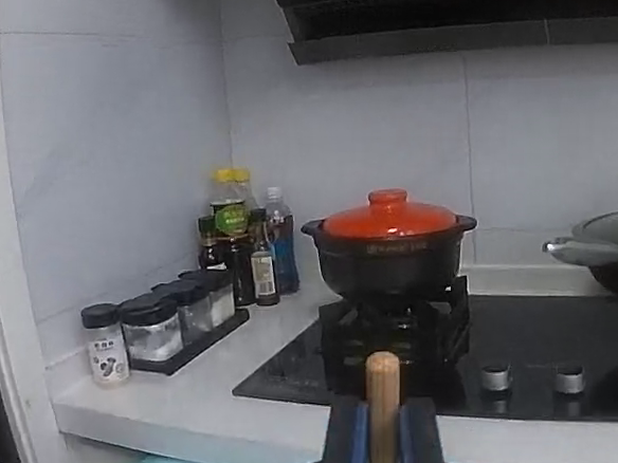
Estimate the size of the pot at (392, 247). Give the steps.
Actual size ≈ 19.6 cm
Opposite edges: (316, 245), (461, 242)
Apparent size = sqrt((461 - 316)^2 + (245 - 242)^2) = 145 px
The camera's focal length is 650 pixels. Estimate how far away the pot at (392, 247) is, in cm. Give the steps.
Distance = focal length * actual size / apparent size = 650 * 19.6 / 145 = 87.9 cm
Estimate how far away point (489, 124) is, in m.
1.09
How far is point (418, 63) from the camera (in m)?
1.11
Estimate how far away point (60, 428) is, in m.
0.79
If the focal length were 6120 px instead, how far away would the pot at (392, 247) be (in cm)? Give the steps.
Distance = focal length * actual size / apparent size = 6120 * 19.6 / 145 = 827.3 cm
